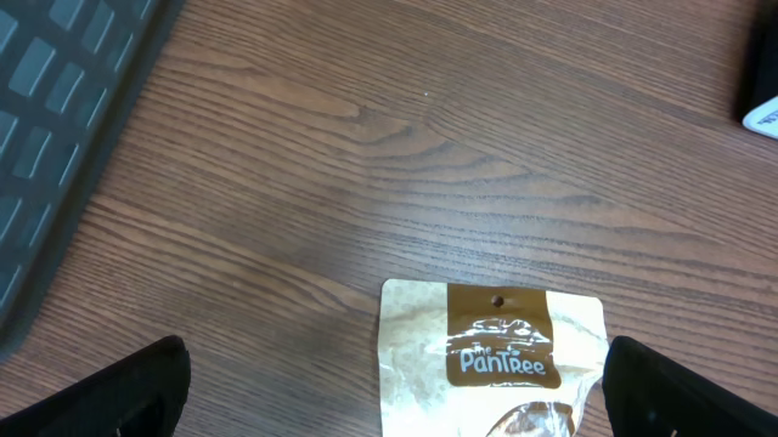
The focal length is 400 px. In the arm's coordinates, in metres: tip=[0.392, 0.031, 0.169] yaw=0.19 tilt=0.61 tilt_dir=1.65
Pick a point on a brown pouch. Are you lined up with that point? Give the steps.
Brown pouch: pixel (492, 352)
Where the gripper would land, going straight down: (369, 306)
Error right in the picture ≈ 0.076 m
Error up in the picture ≈ -0.027 m
Picture right, in the arm's axes = (cos(yaw), sin(yaw)) = (cos(0.19), sin(0.19)) = (0.982, 0.189)
Picture up, in the arm's axes = (-sin(yaw), cos(yaw)) = (-0.189, 0.982)
Move = error right × picture right + error up × picture up = 0.076 × (0.982, 0.189) + (-0.027) × (-0.189, 0.982) = (0.080, -0.012) m
New position = tip + move = (0.392, 0.031) + (0.080, -0.012) = (0.472, 0.019) m
Length of the move = √(0.080² + (-0.012)²) = 0.081 m
Lined up (within 0.02 m)? 0.081 ≥ 0.02, so no
